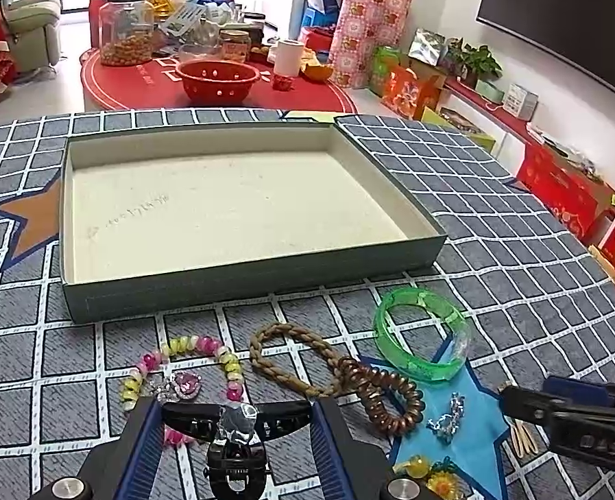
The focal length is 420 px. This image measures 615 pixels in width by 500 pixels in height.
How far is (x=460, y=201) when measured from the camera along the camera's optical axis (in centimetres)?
47.5

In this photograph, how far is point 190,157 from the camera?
415 mm

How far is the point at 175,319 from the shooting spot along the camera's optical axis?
256 mm

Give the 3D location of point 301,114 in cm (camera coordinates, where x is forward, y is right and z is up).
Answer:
(57.6, -0.4, 19.0)

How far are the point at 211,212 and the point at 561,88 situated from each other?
2.218 m

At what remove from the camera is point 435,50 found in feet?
8.213

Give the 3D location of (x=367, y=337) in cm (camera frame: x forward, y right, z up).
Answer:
(28.1, 4.2, -5.8)

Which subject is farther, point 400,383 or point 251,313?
point 251,313

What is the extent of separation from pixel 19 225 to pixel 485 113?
221.4cm

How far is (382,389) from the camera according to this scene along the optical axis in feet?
0.820

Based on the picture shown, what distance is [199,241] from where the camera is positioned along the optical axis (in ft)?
1.031

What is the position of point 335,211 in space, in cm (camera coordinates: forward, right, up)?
(38.8, 2.6, 3.5)

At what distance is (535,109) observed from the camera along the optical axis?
2.014 m

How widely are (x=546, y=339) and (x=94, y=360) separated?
353 millimetres

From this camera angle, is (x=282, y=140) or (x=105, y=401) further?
(x=282, y=140)

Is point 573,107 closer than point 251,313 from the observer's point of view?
No

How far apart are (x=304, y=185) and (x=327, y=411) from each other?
12.82 inches

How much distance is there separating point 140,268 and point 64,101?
2.065m

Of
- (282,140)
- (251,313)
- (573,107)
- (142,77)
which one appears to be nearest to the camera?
(251,313)

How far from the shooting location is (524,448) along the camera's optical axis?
0.235 metres

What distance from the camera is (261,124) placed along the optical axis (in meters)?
0.438

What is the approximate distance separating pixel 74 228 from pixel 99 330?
0.363 ft

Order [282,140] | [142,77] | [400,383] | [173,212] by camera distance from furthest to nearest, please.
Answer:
[142,77] > [282,140] > [173,212] > [400,383]
